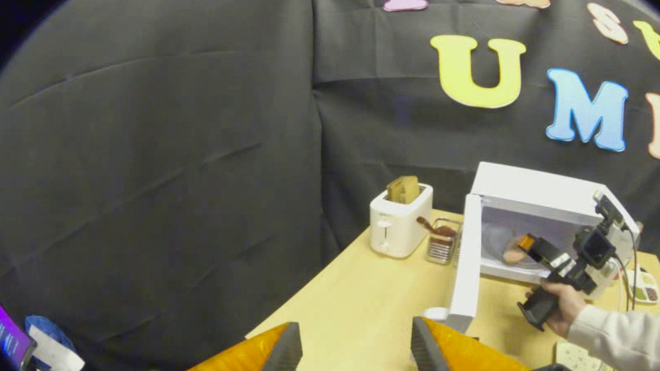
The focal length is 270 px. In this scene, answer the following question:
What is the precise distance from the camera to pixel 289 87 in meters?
0.95

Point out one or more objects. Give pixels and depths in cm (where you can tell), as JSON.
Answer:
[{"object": "wooden table", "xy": [360, 307], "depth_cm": 55.4}, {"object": "white microwave", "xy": [541, 202], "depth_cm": 44.8}, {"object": "white toaster", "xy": [400, 220], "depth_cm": 67.4}, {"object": "small wire basket", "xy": [443, 241]}, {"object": "small dish", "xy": [646, 289]}, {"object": "white power strip", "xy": [580, 360]}]

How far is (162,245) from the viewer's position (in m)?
0.65

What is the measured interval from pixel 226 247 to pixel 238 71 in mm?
677

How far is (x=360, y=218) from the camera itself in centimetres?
118.3

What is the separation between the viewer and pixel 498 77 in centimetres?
75.7

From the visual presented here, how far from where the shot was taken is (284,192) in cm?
99.7

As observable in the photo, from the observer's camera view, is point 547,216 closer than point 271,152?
Yes

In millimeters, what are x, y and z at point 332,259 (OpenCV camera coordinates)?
(6, 413, 1253)

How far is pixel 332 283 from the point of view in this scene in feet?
2.14

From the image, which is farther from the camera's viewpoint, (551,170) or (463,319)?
(551,170)

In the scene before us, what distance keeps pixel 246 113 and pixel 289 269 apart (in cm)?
71.6

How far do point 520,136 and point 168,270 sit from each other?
131.8 centimetres

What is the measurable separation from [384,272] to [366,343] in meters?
0.26

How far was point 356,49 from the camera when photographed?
0.96m

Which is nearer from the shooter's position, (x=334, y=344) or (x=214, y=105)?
(x=334, y=344)

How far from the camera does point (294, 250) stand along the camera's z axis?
106.5cm

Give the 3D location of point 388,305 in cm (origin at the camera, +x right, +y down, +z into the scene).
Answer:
(13.5, 32.3, 55.4)
